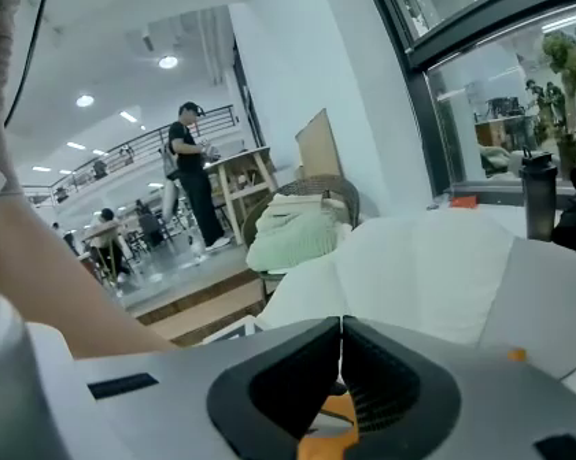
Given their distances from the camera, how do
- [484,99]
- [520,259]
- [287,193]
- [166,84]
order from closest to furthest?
[520,259] → [484,99] → [287,193] → [166,84]

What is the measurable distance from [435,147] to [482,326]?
757 mm

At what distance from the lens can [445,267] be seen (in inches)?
14.39

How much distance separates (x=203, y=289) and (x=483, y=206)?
1.743m

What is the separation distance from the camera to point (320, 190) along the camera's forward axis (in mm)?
1002

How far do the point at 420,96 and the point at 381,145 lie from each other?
1.062 feet

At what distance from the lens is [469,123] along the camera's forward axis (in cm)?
60.4

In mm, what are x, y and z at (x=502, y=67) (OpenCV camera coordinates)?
(705, -573, 338)

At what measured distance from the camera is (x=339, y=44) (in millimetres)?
605

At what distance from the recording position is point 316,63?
83.2 centimetres

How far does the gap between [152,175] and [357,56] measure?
669.2 cm

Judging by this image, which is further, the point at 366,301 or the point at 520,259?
the point at 366,301

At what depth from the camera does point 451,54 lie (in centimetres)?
46.6

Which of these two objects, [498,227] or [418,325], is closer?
[498,227]

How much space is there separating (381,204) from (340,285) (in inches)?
17.28

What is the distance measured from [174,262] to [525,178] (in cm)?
285.8

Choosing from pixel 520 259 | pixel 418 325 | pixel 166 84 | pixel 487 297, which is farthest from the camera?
pixel 166 84

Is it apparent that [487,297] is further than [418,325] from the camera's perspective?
No

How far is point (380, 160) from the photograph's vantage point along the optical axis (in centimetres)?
69.0

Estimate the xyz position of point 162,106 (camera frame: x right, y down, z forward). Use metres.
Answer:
(-3.771, -3.385, 5.207)

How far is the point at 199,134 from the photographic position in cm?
586.5

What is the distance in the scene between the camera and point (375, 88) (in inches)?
24.93

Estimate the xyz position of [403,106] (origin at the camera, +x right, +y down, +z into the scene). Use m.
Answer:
(0.447, -0.509, 0.660)
